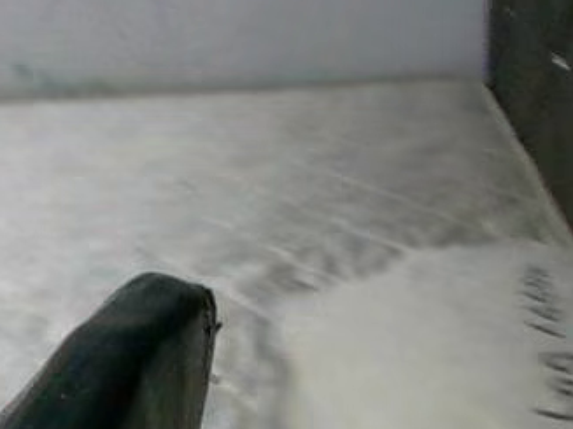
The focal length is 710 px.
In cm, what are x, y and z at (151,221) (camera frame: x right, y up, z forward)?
(-17.0, -1.0, 94.0)

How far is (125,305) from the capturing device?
0.297 ft

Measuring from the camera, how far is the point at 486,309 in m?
0.46

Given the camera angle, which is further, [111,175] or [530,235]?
[111,175]

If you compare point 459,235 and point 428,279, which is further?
point 459,235

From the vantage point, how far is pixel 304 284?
0.78 meters

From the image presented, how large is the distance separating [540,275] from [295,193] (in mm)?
509

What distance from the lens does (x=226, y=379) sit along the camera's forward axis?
66.4 centimetres

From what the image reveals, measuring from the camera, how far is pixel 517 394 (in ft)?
1.25

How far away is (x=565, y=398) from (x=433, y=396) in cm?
7.4

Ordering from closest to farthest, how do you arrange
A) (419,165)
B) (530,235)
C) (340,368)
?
(340,368) < (530,235) < (419,165)

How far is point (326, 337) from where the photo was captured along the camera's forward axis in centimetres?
52.3

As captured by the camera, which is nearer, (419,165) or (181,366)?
(181,366)

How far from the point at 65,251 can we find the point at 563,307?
635 mm

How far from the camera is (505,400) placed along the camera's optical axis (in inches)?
14.89

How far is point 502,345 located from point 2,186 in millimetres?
851

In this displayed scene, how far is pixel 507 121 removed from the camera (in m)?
1.08

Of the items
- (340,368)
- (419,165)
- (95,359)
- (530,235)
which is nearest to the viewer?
(95,359)

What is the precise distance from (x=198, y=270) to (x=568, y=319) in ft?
1.58

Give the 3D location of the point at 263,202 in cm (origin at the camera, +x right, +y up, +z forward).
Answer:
(-2.7, 1.5, 95.1)

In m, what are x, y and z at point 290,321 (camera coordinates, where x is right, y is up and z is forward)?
(0.004, -0.088, 0.587)

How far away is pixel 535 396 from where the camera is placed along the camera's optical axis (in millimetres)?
376

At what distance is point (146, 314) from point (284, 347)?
1.553 ft
